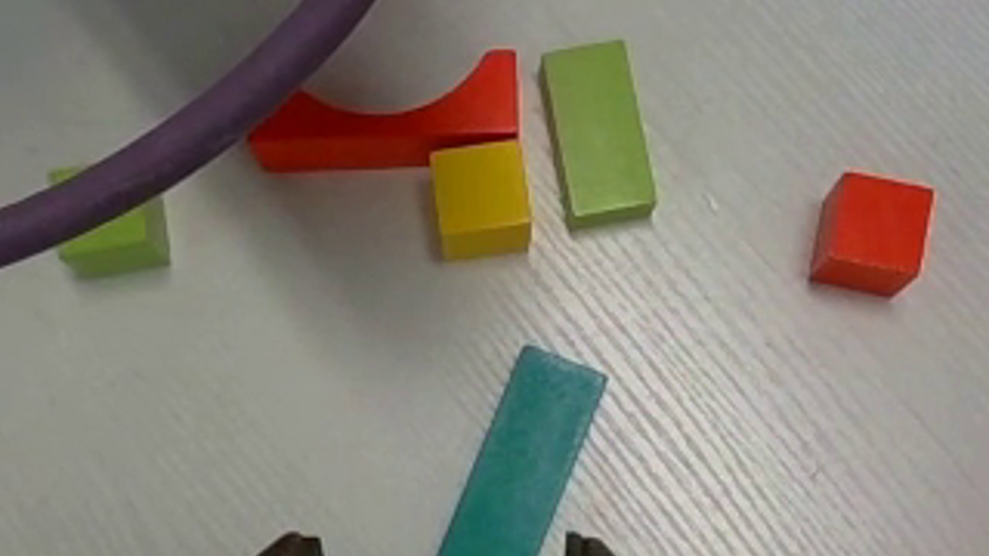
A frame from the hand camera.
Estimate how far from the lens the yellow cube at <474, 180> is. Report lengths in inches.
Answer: Approx. 13 in.
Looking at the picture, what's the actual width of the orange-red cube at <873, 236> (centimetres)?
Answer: Approx. 3 cm.
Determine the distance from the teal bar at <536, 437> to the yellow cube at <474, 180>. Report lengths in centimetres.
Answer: Approx. 7 cm.
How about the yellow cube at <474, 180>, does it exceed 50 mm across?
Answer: No.
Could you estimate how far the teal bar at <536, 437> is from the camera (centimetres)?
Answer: Approx. 33 cm.
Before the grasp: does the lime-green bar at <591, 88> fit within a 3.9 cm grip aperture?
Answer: Yes.
